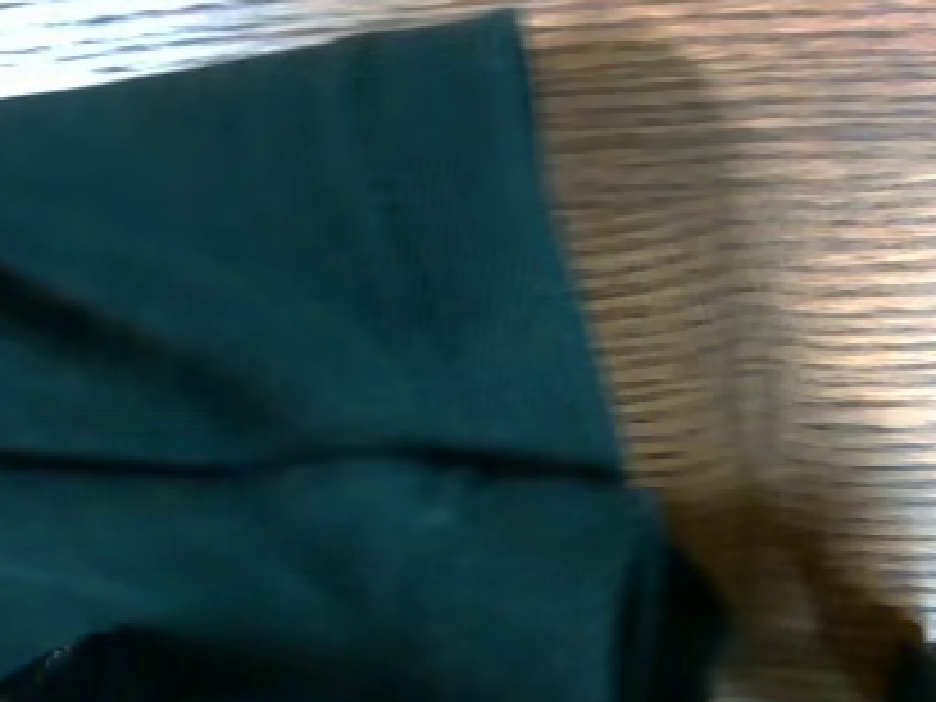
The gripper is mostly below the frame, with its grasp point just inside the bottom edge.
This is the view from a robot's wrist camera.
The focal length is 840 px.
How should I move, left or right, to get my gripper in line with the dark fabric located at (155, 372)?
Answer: left
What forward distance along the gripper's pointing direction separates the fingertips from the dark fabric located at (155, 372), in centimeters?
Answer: 2.4
